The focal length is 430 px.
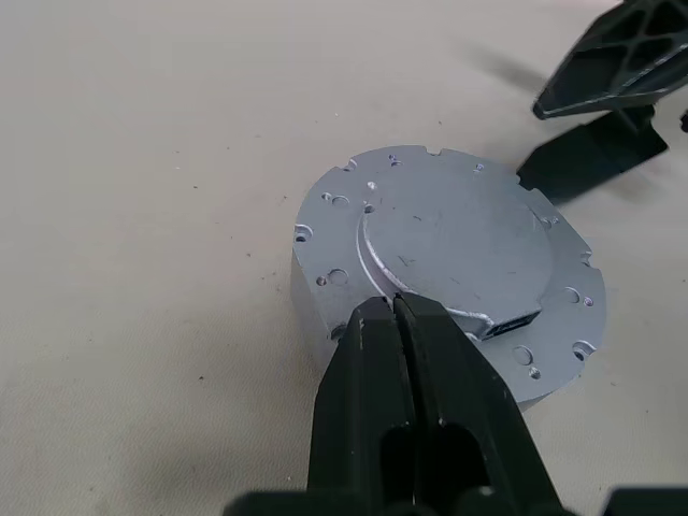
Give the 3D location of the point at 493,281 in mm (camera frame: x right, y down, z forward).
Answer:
(40, 5, 114)

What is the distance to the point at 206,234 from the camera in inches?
5.80

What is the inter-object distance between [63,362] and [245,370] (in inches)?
1.93

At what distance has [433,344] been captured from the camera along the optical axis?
0.239 ft

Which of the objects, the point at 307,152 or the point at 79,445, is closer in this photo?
the point at 79,445

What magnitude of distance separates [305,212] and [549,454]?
0.106 metres

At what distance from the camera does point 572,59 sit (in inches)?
5.27

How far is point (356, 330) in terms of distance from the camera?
8.1 cm

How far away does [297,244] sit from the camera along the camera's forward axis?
116mm

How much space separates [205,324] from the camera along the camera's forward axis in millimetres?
129

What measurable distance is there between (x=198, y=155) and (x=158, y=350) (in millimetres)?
84

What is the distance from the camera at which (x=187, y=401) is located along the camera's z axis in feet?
0.379

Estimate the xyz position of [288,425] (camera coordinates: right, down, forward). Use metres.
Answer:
(-0.015, 0.046, 0.118)

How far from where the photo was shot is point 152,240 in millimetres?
142

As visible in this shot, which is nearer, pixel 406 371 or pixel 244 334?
pixel 406 371

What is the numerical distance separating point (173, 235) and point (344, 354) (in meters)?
0.093

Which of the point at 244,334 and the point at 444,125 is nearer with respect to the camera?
the point at 244,334
